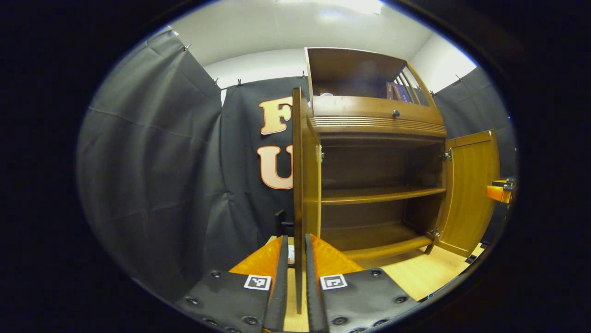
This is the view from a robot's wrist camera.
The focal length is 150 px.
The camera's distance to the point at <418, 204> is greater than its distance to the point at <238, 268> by 500mm.
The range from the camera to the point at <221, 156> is 977mm.
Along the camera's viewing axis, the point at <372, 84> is 808mm out.
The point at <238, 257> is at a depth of 874mm.
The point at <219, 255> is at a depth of 758mm.
